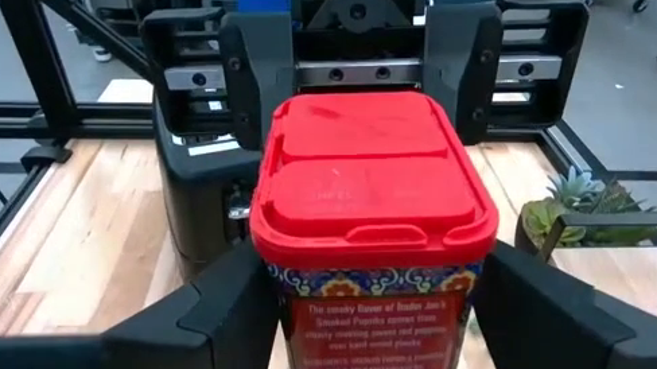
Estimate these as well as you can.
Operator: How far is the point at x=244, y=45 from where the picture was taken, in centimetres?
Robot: 15.9
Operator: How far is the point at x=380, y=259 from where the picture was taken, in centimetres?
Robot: 7.6
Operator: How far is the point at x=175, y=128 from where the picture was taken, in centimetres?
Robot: 20.4
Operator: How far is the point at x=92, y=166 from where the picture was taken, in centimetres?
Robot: 60.2
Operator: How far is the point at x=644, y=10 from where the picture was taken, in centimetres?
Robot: 363.6
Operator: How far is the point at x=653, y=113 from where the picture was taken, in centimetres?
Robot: 231.3
